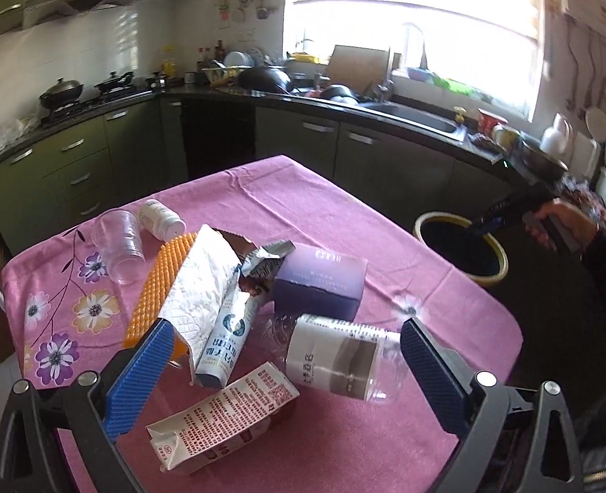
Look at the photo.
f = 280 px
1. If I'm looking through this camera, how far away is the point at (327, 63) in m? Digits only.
1.277
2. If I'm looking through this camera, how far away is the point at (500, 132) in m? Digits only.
0.748
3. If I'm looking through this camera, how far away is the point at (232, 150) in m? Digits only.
1.243
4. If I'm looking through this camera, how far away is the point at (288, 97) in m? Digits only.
0.998
